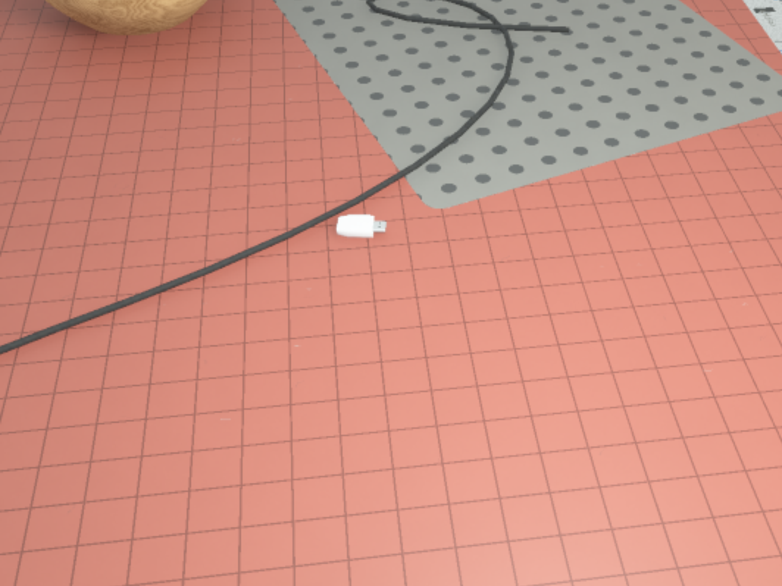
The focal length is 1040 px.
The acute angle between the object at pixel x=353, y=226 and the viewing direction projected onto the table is 83 degrees.
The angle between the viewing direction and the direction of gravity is 48 degrees.
